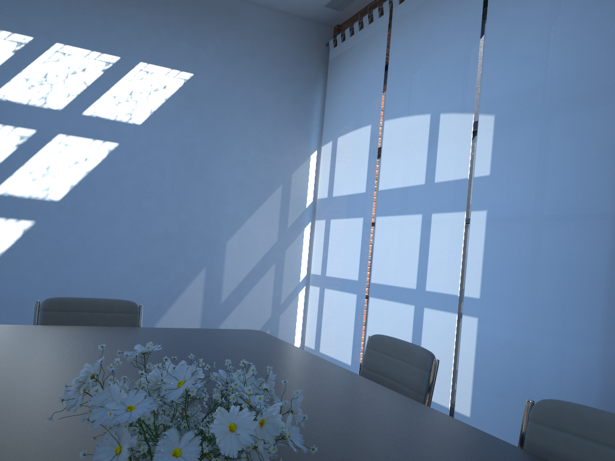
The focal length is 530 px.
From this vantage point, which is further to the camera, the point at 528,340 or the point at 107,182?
the point at 107,182

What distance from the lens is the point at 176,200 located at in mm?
5570

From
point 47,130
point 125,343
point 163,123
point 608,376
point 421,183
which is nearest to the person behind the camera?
point 125,343

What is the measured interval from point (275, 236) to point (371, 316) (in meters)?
1.67

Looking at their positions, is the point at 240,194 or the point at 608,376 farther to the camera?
the point at 240,194

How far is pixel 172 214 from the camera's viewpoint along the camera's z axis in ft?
18.2

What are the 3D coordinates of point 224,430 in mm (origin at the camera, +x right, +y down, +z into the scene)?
(-94, 201, 599)

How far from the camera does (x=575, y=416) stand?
1398 millimetres

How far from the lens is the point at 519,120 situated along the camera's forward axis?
3.53 m

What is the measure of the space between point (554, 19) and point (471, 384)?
2455 mm

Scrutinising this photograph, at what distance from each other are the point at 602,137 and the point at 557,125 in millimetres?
335

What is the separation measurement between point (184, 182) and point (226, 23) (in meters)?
1.80

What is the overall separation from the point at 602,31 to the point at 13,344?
3404 mm

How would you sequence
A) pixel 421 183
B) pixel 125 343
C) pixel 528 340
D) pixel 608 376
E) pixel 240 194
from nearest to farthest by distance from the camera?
pixel 125 343, pixel 608 376, pixel 528 340, pixel 421 183, pixel 240 194

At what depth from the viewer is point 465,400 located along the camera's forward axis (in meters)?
3.77

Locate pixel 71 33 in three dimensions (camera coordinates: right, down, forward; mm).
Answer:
(-2259, -2094, 5099)

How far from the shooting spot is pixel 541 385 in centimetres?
321

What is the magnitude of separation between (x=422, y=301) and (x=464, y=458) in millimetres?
3083

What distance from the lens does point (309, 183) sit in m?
6.23

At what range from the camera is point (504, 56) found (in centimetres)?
370

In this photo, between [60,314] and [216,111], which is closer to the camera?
[60,314]

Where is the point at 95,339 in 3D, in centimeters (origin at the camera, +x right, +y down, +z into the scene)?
(-94, 39, 235)

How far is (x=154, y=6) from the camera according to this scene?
17.8ft
